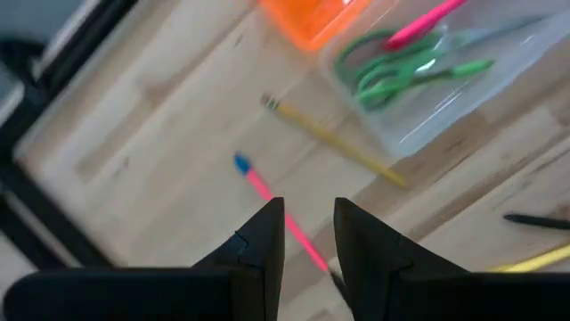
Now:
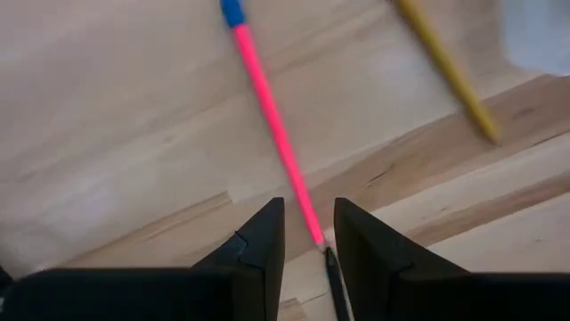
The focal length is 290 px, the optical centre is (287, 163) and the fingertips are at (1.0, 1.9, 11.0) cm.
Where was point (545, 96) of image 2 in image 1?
[426, 154]
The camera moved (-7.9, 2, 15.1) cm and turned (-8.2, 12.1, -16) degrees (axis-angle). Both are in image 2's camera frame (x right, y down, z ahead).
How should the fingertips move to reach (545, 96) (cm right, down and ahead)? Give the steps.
In image 1: (426, 154)
Lens distortion: small
Without the rotation = (426, 154) rotated by (8.2, -12.1, 16) degrees = (361, 143)
Disparity in x = 361 - 545 = -184 px
Pixels from centre = 361 - 287 = 74 px
Depth = (focal length · move right - pixels from centre · move ahead) / disparity = (290 · (-7.9) - 74 · 15.1) / (-184) = (-2291 - 1117.4) / (-184) = -3408.4 / (-184) = 18.5 cm
Right of the camera ≈ 16.8 cm
Down from the camera ≈ -4.3 cm
Offset = (right, down, depth) - fingertips = (16.8, -4.3, 18.5) - (1.0, 1.9, 11.0) = (15.8, -6.2, 7.5) cm
Between the fingers? no
